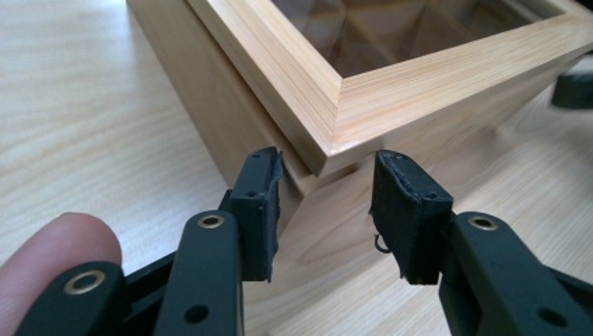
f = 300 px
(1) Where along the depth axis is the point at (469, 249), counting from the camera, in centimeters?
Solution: 6.2 cm
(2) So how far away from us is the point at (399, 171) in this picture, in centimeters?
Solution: 8.6 cm
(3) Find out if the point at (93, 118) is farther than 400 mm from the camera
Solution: Nope
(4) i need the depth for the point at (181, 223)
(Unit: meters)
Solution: 0.157 m
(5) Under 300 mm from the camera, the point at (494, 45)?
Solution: Yep
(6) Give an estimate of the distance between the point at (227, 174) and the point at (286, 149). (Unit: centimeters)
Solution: 8.0 cm
